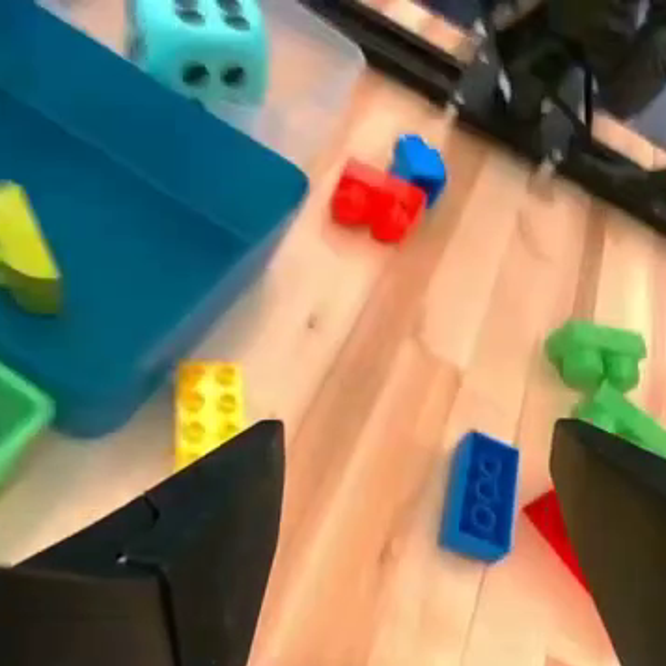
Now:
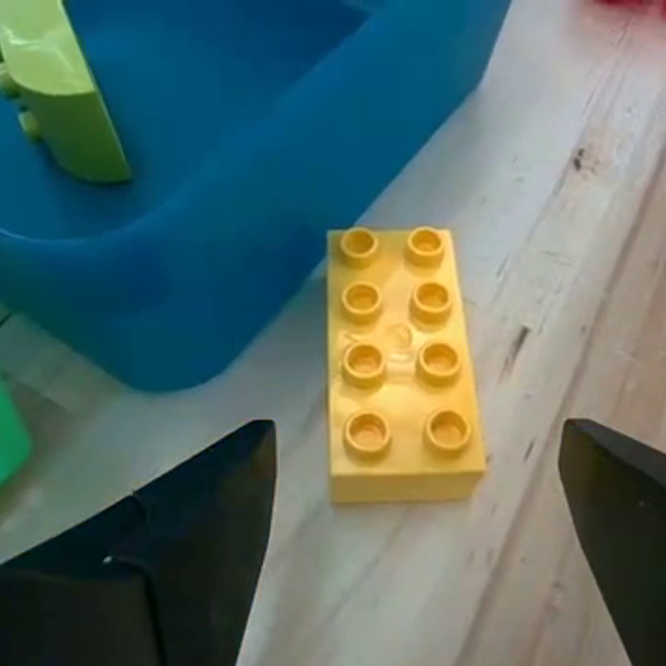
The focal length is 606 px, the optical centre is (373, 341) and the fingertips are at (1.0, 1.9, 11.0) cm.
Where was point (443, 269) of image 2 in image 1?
[234, 386]
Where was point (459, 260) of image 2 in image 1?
[242, 381]
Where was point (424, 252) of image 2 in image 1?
[225, 377]
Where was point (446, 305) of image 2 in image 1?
[234, 404]
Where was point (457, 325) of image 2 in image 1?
[239, 414]
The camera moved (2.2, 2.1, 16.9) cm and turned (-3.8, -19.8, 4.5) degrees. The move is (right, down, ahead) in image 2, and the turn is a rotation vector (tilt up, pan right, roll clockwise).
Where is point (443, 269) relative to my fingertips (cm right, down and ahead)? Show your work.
In image 1: (234, 386)
Lens distortion: small
Without the rotation = (234, 386) rotated by (3.8, 19.8, -4.5) degrees = (448, 347)
Shift in y = 347 - 269 = 78 px
Pixels from centre = 347 - 341 = 6 px
Depth = (focal length × move down - pixels from centre × move ahead) / shift = (606 × 2.1 - 6 × 16.9) / 78 = (1272.6 - 101.4) / 78 = 1171.2 / 78 = 15.0 cm
Right of the camera = (x - centre x) × depth / focal length = (443 - 373) × 15.0 / 606 = 1.7 cm
Down from the camera = (y - centre y) × depth / focal length = (269 - 341) × 15.0 / 606 = -1.8 cm
Offset = (right, down, depth) - fingertips = (1.7, -1.8, 15.0) - (1.0, 1.9, 11.0) = (0.7, -3.7, 4.0) cm
Between the fingers? no
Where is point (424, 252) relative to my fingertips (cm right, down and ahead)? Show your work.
In image 1: (225, 377)
Lens distortion: small
Without the rotation = (225, 377) rotated by (3.8, 19.8, -4.5) degrees = (439, 339)
Shift in y = 339 - 252 = 87 px
Pixels from centre = 339 - 341 = -2 px
Depth = (focal length × move down - pixels from centre × move ahead) / shift = (606 × 2.1 - (-2) × 16.9) / 87 = (1272.6 - (-33.8)) / 87 = 1306.4 / 87 = 15.0 cm
Right of the camera = (x - centre x) × depth / focal length = (424 - 373) × 15.0 / 606 = 1.3 cm
Down from the camera = (y - centre y) × depth / focal length = (252 - 341) × 15.0 / 606 = -2.2 cm
Offset = (right, down, depth) - fingertips = (1.3, -2.2, 15.0) - (1.0, 1.9, 11.0) = (0.3, -4.1, 4.0) cm
Between the fingers? no
